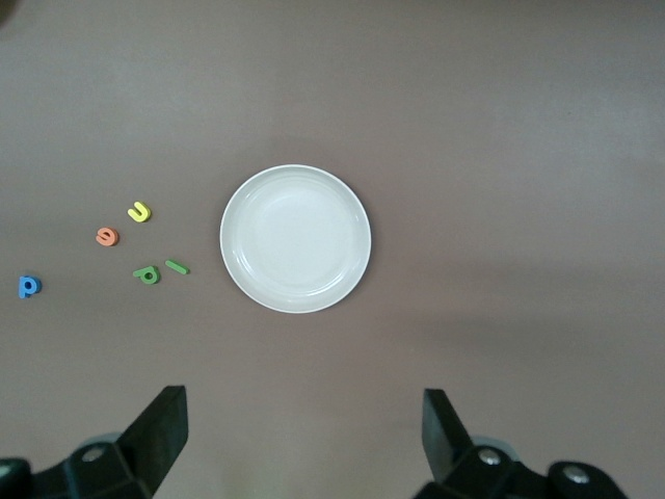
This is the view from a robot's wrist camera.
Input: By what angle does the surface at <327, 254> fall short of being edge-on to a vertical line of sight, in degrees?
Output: 88
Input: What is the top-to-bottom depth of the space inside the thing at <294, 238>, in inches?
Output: 0.8
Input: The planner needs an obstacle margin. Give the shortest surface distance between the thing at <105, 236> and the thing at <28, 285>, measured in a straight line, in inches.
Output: 4.4
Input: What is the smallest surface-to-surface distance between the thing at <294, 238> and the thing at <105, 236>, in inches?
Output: 5.9
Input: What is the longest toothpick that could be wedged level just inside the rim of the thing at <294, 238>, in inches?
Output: 7.4
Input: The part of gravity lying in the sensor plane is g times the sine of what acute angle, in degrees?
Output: 12
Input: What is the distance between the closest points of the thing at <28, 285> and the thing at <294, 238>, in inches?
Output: 11.0
